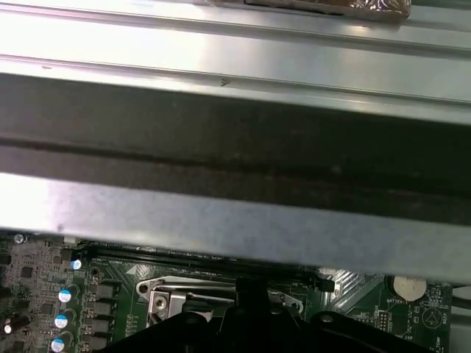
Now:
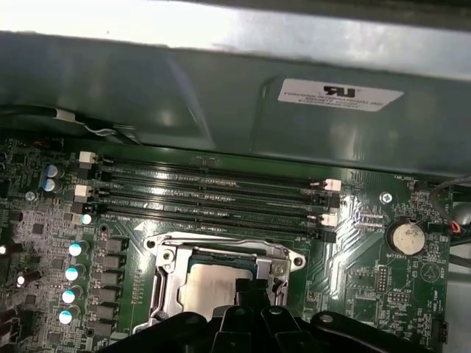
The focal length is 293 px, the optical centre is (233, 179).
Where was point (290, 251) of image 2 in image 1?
[287, 297]
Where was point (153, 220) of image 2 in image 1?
[146, 263]
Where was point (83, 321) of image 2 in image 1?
out of view
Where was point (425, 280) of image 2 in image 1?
[427, 326]
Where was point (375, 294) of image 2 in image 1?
hidden
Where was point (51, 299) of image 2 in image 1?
[39, 346]
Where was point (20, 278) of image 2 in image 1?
[8, 327]
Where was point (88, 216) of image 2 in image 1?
[78, 261]
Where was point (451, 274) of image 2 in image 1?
[454, 317]
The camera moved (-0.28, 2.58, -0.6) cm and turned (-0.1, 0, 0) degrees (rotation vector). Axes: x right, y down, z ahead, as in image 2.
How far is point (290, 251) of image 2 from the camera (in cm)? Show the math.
In image 1: (287, 297)
Lens distortion: small
With the camera's turn undone = (287, 297) rotated by (0.1, 0, 0) degrees = (287, 296)
Shift in y = 296 - 251 = 45 px
Pixels from centre = 296 - 179 = 117 px
Depth = (focal length * move down - pixels from centre * move ahead) / shift = (293 * 2.58 - 117 * (-0.6)) / 45 = (755.94 - (-70.2)) / 45 = 826.14 / 45 = 18.4 cm
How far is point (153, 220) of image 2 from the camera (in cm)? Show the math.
In image 1: (146, 263)
Lens distortion: small
With the camera's turn undone = (146, 263) rotated by (0.1, 0, 0) degrees = (146, 262)
Shift in y = 262 - 220 = 42 px
Pixels from centre = 262 - 179 = 83 px
Depth = (focal length * move down - pixels from centre * move ahead) / shift = (293 * 2.58 - 83 * (-0.6)) / 42 = (755.94 - (-49.8)) / 42 = 805.74 / 42 = 19.2 cm
